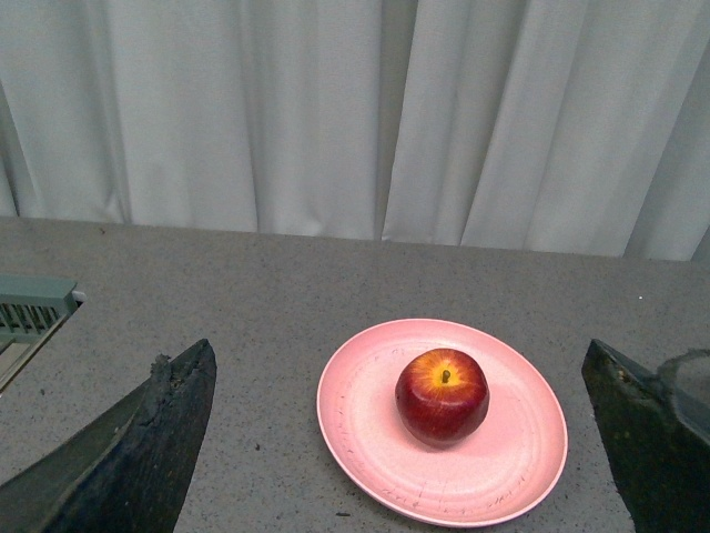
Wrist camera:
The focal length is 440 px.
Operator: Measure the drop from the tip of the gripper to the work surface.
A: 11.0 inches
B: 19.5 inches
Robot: A
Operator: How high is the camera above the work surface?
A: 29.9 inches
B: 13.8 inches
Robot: B
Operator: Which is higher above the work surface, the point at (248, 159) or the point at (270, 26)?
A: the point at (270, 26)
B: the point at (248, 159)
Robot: A
